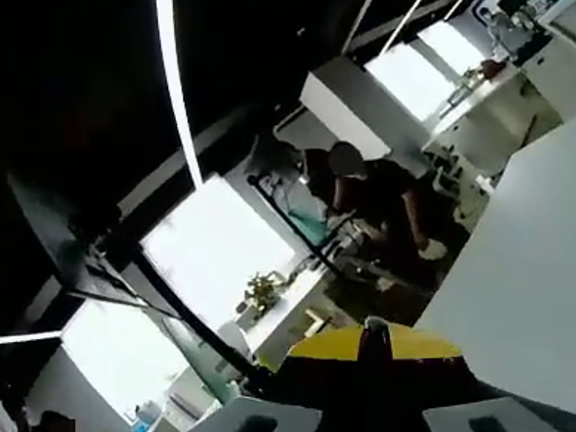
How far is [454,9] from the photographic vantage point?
458.0cm

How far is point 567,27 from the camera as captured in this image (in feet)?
1.70

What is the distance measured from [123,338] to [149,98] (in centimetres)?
320.2

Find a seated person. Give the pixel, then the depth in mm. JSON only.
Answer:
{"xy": [371, 196], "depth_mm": 2026}

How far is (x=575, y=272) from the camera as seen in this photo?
265 millimetres

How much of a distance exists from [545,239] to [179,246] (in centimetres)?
456.7

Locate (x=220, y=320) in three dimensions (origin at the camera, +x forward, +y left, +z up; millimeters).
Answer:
(4249, 1012, -1483)

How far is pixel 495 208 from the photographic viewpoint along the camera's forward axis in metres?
0.62

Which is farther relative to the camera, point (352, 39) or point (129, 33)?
point (352, 39)

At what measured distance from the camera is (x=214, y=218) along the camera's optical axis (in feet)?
15.00

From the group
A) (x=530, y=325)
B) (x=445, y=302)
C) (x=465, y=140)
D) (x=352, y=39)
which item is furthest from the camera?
(x=352, y=39)

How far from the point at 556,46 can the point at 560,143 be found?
1.74m

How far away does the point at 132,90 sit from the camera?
2533 millimetres

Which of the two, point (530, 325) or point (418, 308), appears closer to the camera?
point (530, 325)

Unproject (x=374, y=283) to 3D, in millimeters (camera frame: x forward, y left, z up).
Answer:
(2233, -624, -514)

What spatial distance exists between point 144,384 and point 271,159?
385.4cm

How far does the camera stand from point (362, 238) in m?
2.10

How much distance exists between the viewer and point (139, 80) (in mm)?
2491
